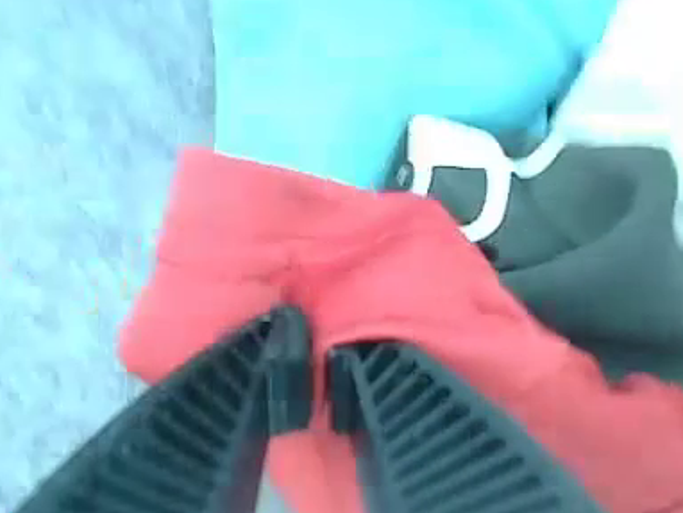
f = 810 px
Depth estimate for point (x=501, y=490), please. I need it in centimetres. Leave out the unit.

9.1

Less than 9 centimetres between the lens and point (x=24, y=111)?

No.

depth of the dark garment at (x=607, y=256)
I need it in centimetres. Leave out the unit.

17.5

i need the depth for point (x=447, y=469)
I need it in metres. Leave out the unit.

0.096

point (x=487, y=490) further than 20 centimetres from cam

No.

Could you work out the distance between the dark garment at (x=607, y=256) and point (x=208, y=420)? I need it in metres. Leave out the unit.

0.104

